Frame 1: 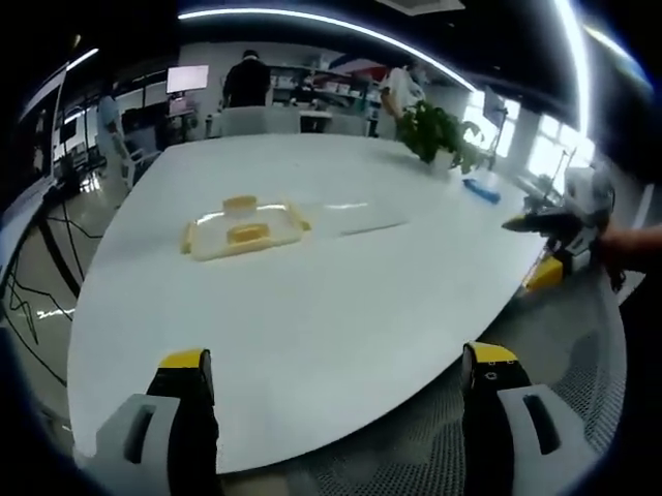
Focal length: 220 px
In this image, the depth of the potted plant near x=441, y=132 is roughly 0.678 m.
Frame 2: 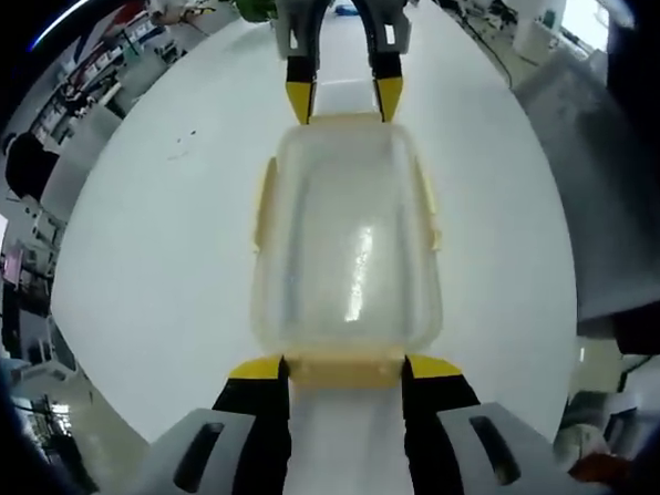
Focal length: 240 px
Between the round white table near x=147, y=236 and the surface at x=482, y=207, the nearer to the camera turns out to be the surface at x=482, y=207.
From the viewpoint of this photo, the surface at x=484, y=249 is 0.199 m away.
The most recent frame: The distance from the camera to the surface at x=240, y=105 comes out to 0.338 m.
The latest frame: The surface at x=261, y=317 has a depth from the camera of 0.195 m.
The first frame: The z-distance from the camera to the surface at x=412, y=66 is 1.228 m.
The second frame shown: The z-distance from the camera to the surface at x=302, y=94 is 0.160 m.
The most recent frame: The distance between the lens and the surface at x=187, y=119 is 0.365 m.
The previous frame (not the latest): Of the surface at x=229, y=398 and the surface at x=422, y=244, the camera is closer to the surface at x=229, y=398.
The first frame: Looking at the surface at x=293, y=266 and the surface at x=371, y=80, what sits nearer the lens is the surface at x=293, y=266.
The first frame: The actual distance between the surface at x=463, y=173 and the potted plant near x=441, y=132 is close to 0.230 m.
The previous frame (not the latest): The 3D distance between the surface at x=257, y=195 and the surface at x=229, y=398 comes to 0.379 m.
